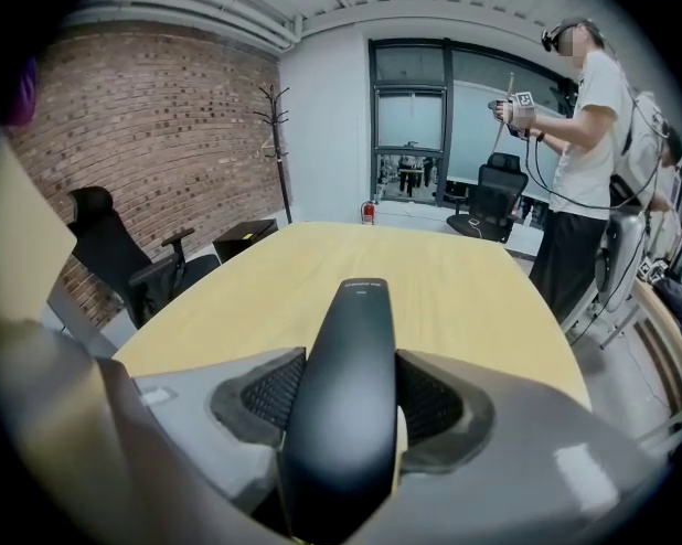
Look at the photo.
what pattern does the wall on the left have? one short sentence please it has a brick pattern in brownish-red tones.
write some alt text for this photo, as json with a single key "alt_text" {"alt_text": "fisheye view of a gripper holding a long black object over a light wooden table, with a person in a white t-shirt and headgear standing at the right"}
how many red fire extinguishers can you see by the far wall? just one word one
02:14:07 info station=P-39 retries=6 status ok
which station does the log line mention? station P-39
between the spot near (350, 344) and the surface at (417, 338) which is further from camera The surface at (417, 338) is more distant.
